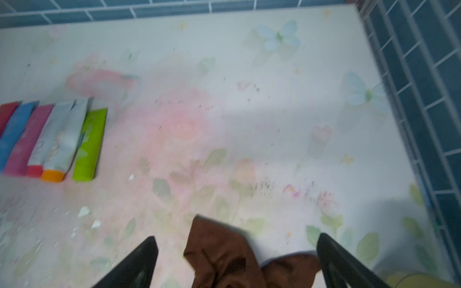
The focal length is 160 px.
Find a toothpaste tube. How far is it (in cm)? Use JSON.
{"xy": [58, 162], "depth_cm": 32.0}
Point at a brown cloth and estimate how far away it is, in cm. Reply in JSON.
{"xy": [218, 253], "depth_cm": 27.8}
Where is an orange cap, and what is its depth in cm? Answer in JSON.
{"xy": [51, 175], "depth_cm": 31.4}
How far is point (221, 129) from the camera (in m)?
0.347
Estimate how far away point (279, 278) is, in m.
0.262
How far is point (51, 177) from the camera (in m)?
0.315
